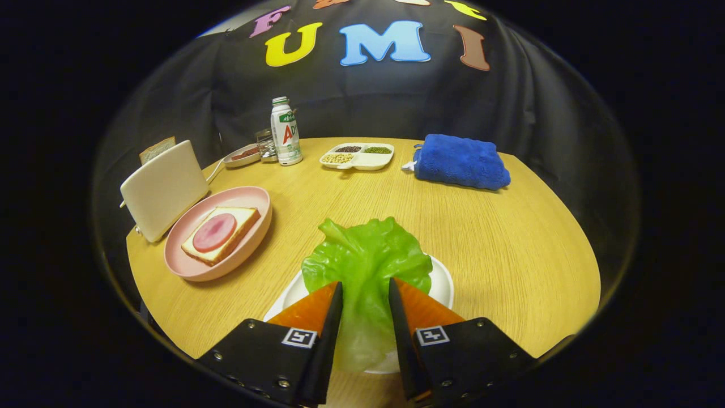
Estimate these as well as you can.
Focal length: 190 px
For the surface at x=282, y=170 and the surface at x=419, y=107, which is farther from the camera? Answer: the surface at x=419, y=107
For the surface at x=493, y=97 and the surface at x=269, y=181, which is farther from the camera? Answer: the surface at x=493, y=97
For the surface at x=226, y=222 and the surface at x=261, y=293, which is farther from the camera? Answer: the surface at x=226, y=222
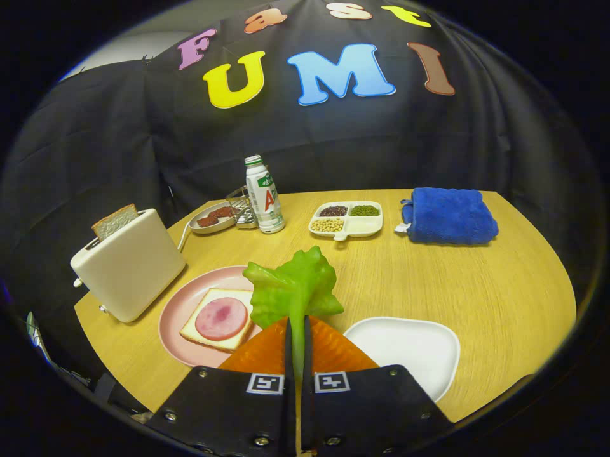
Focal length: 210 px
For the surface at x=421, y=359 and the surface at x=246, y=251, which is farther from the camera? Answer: the surface at x=246, y=251
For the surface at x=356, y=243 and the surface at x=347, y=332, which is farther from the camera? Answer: the surface at x=356, y=243
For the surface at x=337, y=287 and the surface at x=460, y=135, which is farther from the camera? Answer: the surface at x=460, y=135
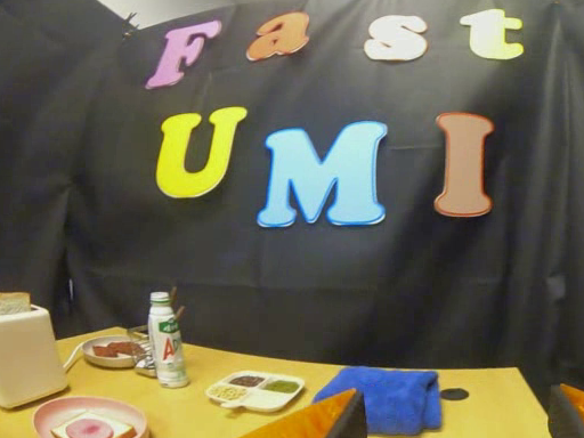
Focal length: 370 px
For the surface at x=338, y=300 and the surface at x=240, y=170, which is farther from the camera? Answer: the surface at x=240, y=170
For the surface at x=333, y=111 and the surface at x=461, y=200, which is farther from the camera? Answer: the surface at x=333, y=111
